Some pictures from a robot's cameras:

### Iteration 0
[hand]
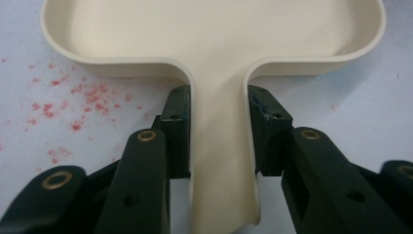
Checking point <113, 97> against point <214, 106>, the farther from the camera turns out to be point <113, 97>.
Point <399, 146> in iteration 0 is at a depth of 0.120 m.
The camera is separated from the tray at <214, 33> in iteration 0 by 0.116 m.

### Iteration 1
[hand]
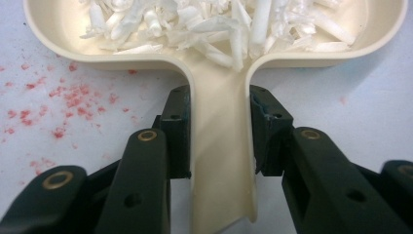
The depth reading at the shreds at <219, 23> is 0.097 m.
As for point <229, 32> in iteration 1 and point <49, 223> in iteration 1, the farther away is point <229, 32> in iteration 1.
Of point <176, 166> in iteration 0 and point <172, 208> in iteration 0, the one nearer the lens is point <176, 166> in iteration 0.
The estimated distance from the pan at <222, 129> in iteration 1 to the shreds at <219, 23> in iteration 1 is 0.048 m.
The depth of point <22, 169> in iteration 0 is 0.116 m.
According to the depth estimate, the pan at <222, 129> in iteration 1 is 0.096 m from the camera.
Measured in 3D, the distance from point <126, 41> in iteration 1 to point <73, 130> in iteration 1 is 0.053 m.
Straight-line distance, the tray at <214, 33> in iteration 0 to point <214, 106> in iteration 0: 0.044 m.
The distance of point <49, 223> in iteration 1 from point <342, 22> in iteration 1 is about 0.135 m.
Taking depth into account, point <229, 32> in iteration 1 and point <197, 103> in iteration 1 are 0.036 m apart.
